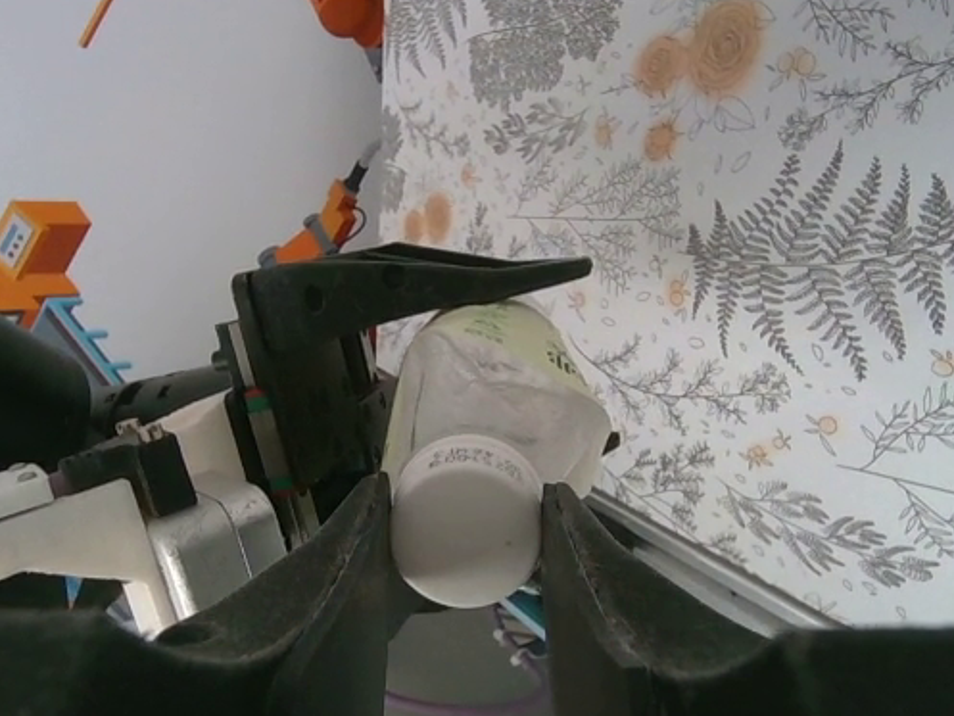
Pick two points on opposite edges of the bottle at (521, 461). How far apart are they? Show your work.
True span: about 4.9 cm
Edges: (389, 432), (593, 477)
Span in pixels = sqrt((593 - 389)^2 + (477 - 432)^2) = 209 px
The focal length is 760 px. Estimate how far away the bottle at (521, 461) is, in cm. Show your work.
Distance = focal length * true span / span in pixels = 760 * 4.9 / 209 = 17.8 cm
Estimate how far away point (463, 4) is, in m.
0.539
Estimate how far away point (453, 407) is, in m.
0.167
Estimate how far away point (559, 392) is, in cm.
17.2
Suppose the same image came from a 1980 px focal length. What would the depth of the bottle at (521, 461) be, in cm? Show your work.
Distance = focal length * true span / span in pixels = 1980 * 4.9 / 209 = 46.4 cm
